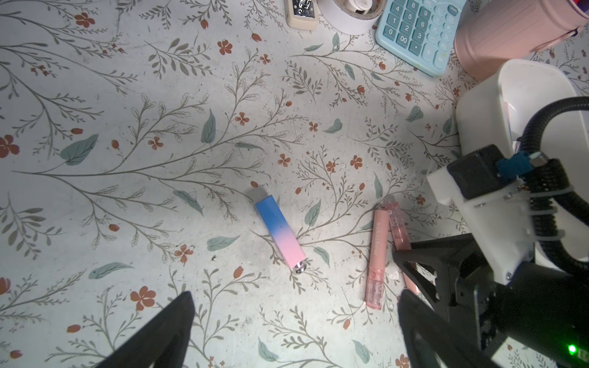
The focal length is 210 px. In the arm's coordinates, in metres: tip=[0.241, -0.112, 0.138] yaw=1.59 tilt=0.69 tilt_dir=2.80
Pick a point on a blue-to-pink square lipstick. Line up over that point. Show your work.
Blue-to-pink square lipstick: pixel (280, 234)
Where the gripper would land: (260, 256)
Offset right in the image ≈ 0.015 m
Offset up in the image ≈ 0.023 m
Image right, in the arm's axes = (cos(yaw), sin(yaw)) = (cos(1.59), sin(1.59)) = (-0.019, 1.000)
Image up, in the arm's axes = (-sin(yaw), cos(yaw)) = (-1.000, -0.019)
Move = offset right × image right + offset up × image up = 0.015 × (-0.019, 1.000) + 0.023 × (-1.000, -0.019) = (-0.023, 0.015) m
New position = tip + move = (0.241, -0.112) + (-0.023, 0.015) = (0.218, -0.097) m
Distance to move = √((-0.023)² + 0.015²) = 0.027 m
Lined up already (within 0.02 m)? 0.027 ≥ 0.02, so no
